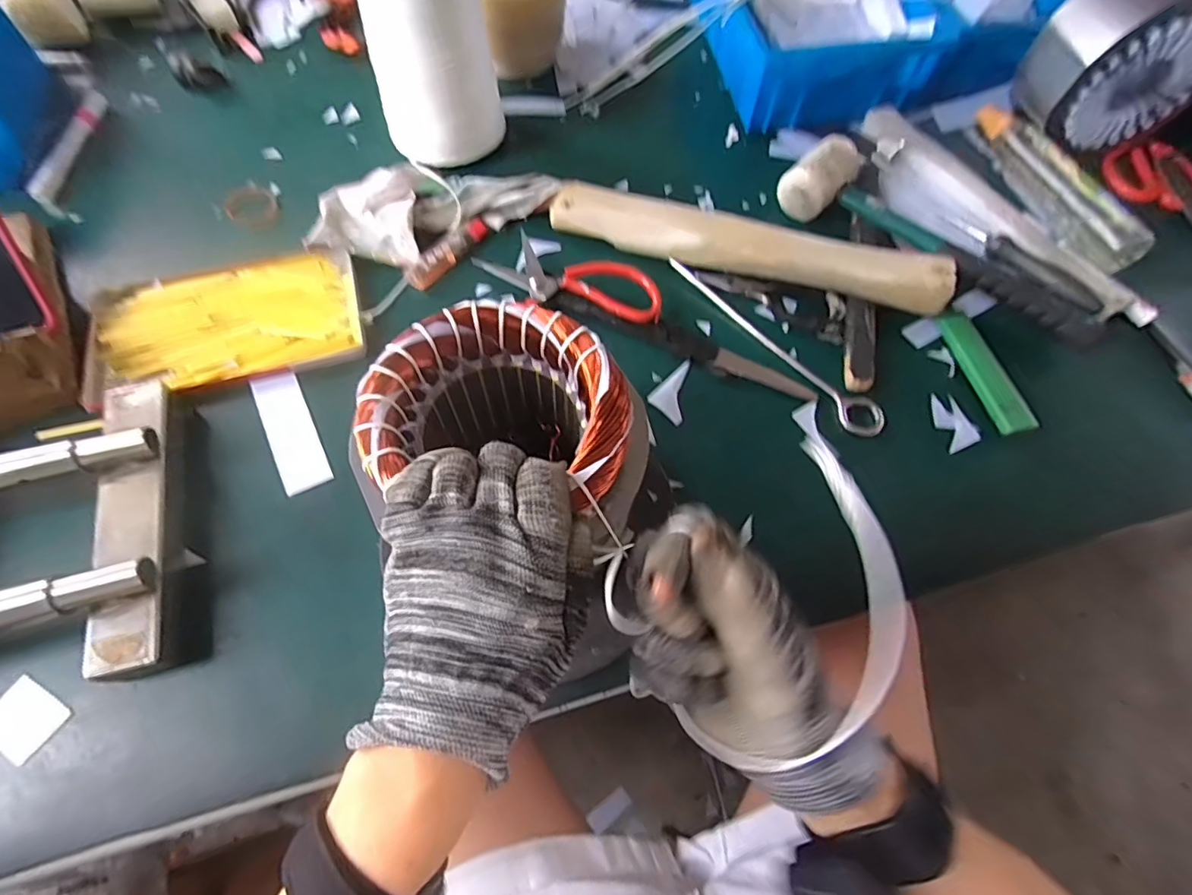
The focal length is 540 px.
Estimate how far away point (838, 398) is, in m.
0.45
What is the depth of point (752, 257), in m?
0.45
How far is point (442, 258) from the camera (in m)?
0.47
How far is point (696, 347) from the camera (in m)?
0.44
